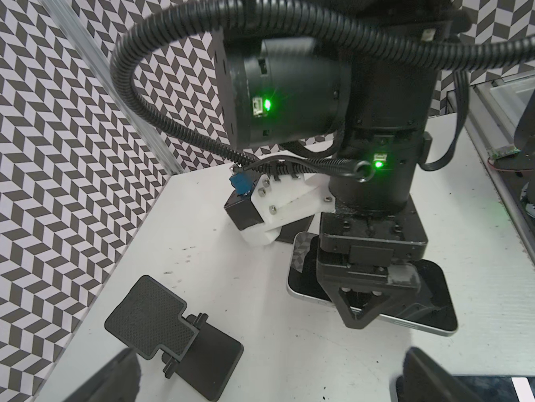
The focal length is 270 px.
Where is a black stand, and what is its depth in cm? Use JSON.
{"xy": [145, 322], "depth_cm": 30.8}
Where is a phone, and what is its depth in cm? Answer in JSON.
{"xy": [434, 315], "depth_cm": 22.4}
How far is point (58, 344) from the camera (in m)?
0.49
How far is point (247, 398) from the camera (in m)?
0.31
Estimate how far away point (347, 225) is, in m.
0.17
